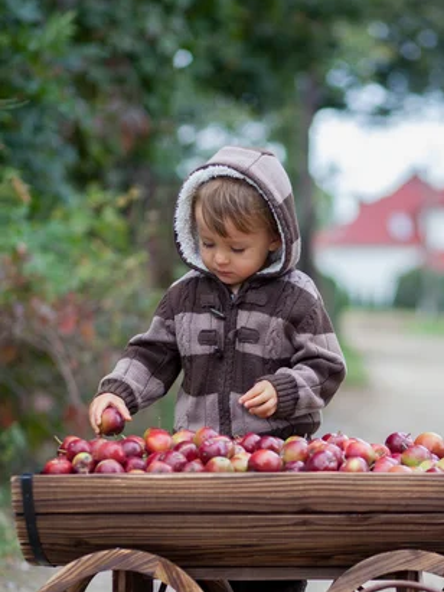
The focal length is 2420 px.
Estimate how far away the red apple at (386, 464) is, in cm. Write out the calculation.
Edges: (373, 466), (398, 465)
True span ≈ 6.9 cm
Span in pixels = √((398 − 373)² + (466 − 465)²) = 25 px
Distance from the camera = focal length × true span / span in pixels = 2420 × 6.9 / 25 = 667.9 cm
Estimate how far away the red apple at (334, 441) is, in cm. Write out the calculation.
Edges: (324, 435), (346, 446)
True span ≈ 7.3 cm
Span in pixels = √((346 − 324)² + (446 − 435)²) = 25 px
Distance from the camera = focal length × true span / span in pixels = 2420 × 7.3 / 25 = 706.6 cm
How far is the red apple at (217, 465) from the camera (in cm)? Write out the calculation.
Edges: (204, 465), (233, 465)
True span ≈ 8.0 cm
Span in pixels = 233 − 204 = 29 px
Distance from the camera = focal length × true span / span in pixels = 2420 × 8.0 / 29 = 667.6 cm
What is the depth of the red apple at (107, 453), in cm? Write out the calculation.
Edges: (92, 452), (124, 452)
True span ≈ 9.3 cm
Span in pixels = 124 − 92 = 32 px
Distance from the camera = focal length × true span / span in pixels = 2420 × 9.3 / 32 = 703.3 cm
